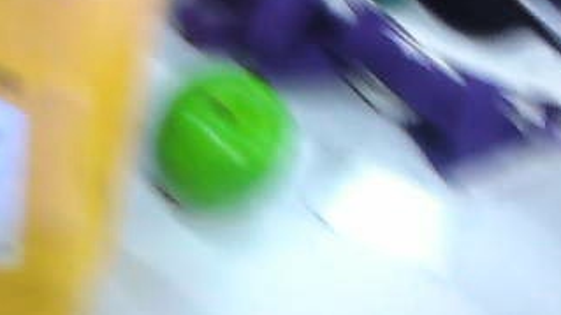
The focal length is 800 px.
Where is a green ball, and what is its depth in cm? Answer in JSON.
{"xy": [225, 131], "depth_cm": 42.7}
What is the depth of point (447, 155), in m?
0.511
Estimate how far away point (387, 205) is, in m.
0.488
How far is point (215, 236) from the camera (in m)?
0.455
